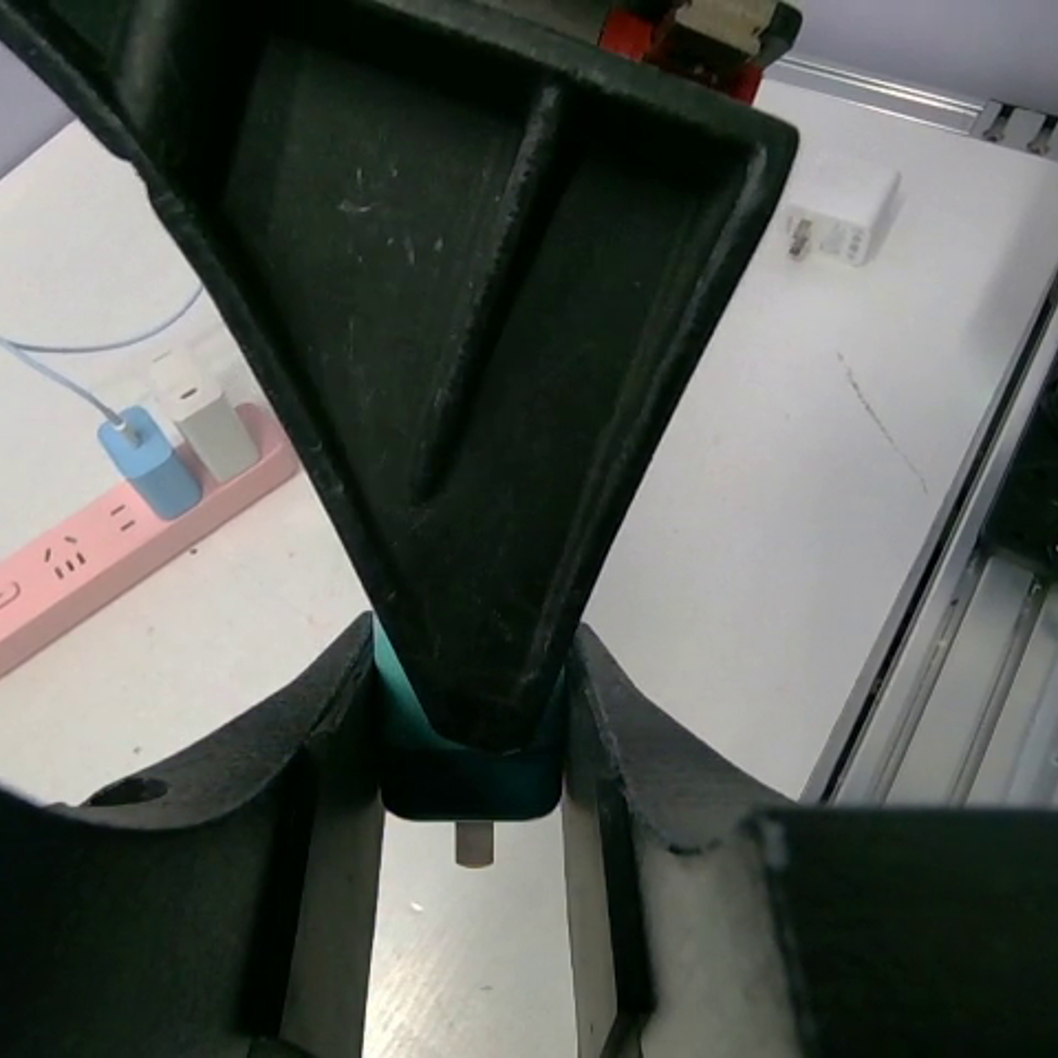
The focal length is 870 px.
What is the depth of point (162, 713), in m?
0.43
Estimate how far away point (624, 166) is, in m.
0.08
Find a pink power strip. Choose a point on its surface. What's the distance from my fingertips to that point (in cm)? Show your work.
Where the fingertips would meet: at (482, 637), depth: about 14.9 cm
Pink power strip: at (14, 611), depth: about 43.7 cm
Forward = object depth - fingertip depth = 43.7 - 14.9 = 28.8 cm
Right of the fingertips: about -25.1 cm
Down from the fingertips: about 2.2 cm
Straight-line distance = sqrt(forward^2 + right^2 + down^2) = sqrt(28.8^2 + (-25.1)^2 + 2.2^2) = 38.3 cm
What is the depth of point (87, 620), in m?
0.46
